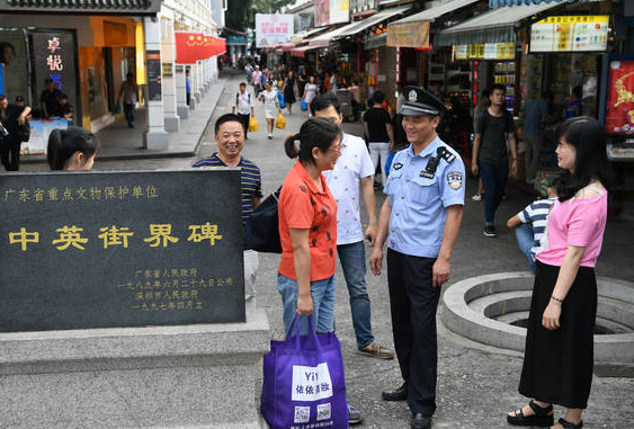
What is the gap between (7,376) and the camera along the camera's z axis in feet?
12.8

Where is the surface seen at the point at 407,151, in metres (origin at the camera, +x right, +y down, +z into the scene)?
(0.55, -0.39, 4.62)

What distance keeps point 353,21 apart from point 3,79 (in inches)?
629

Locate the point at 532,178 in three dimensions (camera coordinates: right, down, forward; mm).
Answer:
(3572, -598, 12519)

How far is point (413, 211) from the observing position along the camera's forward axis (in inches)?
174

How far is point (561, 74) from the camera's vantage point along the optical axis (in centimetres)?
1323

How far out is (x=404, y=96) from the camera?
14.8 ft

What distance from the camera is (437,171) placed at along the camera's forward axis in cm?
435

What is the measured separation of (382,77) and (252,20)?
5511 cm

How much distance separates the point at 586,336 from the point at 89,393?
270cm

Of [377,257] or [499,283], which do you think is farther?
[499,283]

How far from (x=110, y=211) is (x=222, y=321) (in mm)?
839

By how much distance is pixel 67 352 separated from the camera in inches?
153

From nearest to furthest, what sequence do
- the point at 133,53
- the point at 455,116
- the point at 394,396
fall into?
the point at 394,396 → the point at 455,116 → the point at 133,53

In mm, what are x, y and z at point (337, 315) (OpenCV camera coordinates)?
(177, 885, 6552)

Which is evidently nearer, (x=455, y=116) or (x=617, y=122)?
(x=617, y=122)

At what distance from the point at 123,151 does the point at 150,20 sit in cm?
316

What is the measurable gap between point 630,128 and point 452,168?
251 inches

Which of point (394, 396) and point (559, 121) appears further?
point (559, 121)

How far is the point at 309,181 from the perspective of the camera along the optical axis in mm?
4197

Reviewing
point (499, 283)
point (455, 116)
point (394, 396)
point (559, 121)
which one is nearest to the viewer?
point (394, 396)

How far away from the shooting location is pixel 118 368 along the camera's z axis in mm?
3981

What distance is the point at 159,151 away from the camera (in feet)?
59.1
